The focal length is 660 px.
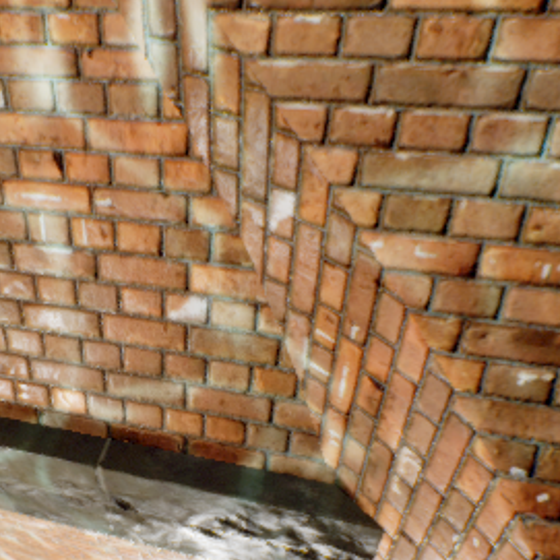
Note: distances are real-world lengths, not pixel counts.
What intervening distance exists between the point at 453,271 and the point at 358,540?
3.69 ft

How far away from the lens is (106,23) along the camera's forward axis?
5.96 ft

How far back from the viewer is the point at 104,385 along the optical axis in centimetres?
239

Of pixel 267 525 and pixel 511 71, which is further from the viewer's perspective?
pixel 267 525

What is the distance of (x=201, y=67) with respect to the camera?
70.8 inches

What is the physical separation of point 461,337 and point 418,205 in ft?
1.12

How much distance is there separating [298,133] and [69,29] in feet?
2.23

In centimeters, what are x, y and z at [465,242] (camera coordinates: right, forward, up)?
(42, 176, 7)

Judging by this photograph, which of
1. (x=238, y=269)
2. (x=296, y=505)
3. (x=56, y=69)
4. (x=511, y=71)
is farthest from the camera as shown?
(x=296, y=505)

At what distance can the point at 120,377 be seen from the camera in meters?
2.36

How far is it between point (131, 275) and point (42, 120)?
0.54 meters

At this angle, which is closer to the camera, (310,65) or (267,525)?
(310,65)

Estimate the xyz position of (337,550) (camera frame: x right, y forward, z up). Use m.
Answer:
(0.22, 2.45, -1.02)

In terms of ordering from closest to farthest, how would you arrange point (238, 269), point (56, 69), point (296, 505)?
point (56, 69) → point (238, 269) → point (296, 505)

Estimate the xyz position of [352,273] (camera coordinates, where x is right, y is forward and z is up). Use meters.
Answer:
(0.17, 1.87, 0.00)

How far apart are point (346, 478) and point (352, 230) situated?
979mm

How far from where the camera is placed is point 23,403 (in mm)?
2495

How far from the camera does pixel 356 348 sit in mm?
1992

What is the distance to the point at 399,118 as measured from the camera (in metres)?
1.73

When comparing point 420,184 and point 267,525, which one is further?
point 267,525

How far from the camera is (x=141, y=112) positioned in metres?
1.92

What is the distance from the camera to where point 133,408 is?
7.92 ft

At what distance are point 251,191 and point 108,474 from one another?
1.23 m
